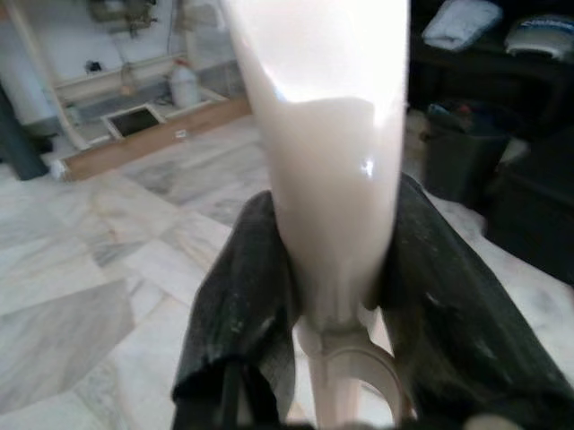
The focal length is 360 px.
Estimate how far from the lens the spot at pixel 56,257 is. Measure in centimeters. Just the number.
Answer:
116.6
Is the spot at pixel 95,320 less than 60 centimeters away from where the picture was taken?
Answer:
no
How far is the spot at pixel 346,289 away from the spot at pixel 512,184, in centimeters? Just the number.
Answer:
106.7
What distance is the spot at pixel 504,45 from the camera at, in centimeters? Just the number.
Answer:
110.6
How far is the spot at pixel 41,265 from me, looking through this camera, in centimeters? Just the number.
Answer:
114.2
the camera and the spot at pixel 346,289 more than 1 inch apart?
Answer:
yes
